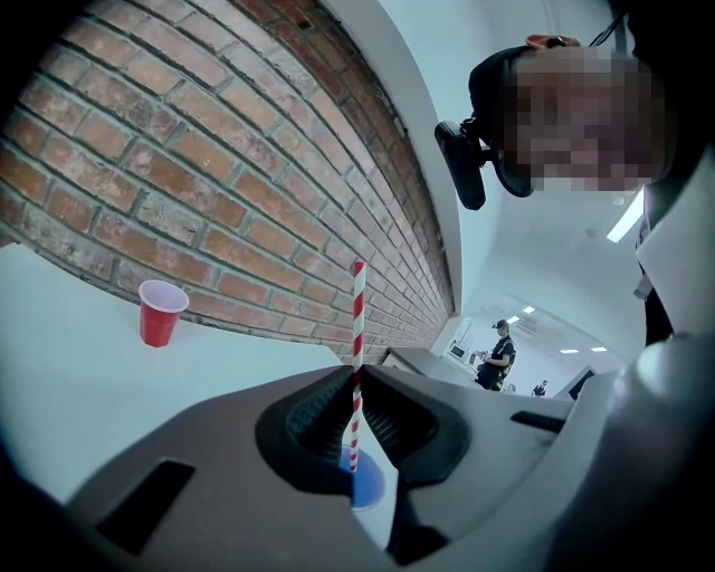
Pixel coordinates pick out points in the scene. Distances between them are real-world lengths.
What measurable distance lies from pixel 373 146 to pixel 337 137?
121 mm

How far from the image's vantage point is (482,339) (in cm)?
345.4

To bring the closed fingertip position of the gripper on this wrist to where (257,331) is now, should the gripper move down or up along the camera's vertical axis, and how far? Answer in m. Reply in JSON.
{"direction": "down", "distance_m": 0.066}

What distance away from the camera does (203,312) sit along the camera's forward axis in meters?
0.28

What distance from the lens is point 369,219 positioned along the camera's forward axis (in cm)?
49.6

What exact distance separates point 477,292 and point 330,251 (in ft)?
9.39

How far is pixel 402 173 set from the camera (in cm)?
50.9

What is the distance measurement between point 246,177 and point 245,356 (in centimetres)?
34.4

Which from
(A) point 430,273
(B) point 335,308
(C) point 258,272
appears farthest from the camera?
(A) point 430,273

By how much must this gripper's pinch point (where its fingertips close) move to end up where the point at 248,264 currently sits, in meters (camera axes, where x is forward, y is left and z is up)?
(0.203, 0.233, 0.094)

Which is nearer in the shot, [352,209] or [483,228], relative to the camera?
[352,209]

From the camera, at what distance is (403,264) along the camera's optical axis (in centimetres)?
75.3

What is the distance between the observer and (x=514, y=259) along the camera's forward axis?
7.323ft

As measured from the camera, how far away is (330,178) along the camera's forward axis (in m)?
0.36

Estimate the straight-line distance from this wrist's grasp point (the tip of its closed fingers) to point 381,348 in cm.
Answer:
95.9

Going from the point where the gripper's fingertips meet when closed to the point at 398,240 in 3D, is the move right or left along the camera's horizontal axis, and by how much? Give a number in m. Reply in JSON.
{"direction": "right", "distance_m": 0.153}

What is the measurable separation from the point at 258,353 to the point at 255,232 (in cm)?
25.5

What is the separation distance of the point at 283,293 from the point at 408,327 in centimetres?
101.7

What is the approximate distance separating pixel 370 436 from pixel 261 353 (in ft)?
0.94

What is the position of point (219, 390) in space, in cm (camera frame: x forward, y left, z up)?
(18.4, 20.4, -15.8)

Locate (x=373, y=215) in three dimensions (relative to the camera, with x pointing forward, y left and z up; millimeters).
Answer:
(502, -50, 215)

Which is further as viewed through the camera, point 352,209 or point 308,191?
point 352,209

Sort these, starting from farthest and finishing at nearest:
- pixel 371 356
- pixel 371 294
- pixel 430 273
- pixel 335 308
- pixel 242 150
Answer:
pixel 430 273 > pixel 371 356 > pixel 371 294 > pixel 335 308 > pixel 242 150

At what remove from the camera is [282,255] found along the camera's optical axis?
358mm

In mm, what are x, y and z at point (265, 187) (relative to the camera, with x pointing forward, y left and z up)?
(274, 177, 186)

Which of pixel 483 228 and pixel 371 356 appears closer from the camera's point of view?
pixel 371 356

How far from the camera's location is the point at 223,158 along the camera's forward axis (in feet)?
0.66
